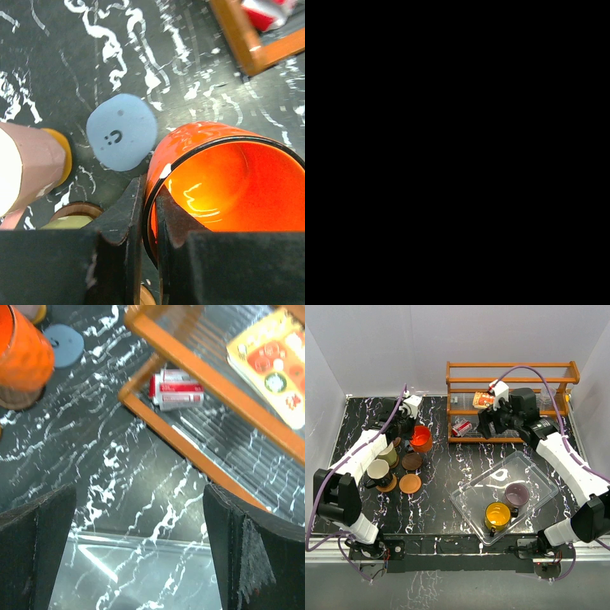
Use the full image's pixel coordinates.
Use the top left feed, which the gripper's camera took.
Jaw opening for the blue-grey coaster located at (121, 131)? The width across the blue-grey coaster located at (121, 131) works out to 8.3 centimetres.
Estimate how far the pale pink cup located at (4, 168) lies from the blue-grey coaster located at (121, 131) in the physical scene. The real-world distance between the blue-grey coaster located at (121, 131) and the pale pink cup located at (4, 168) is approximately 13.6 centimetres.
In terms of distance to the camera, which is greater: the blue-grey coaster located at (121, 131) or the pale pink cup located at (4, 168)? Checking the blue-grey coaster located at (121, 131) against the pale pink cup located at (4, 168), the farther from the camera turns out to be the blue-grey coaster.
